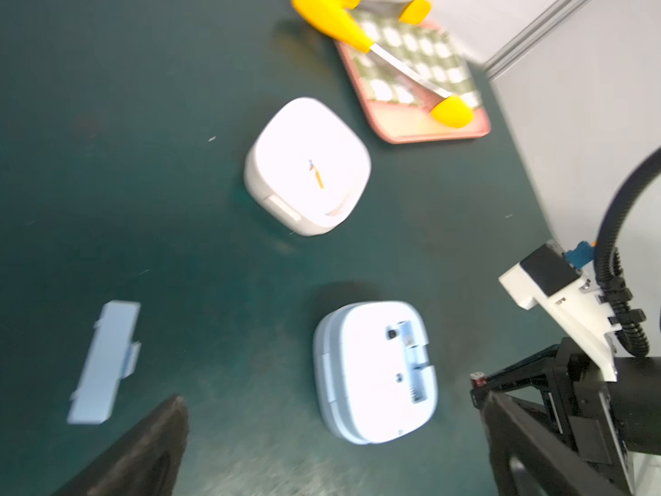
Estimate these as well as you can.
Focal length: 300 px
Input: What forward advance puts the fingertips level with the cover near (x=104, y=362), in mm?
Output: ~55 millimeters
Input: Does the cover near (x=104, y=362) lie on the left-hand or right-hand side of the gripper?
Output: left
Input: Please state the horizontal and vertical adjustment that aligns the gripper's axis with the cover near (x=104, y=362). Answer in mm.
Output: left by 123 millimeters, down by 36 millimeters
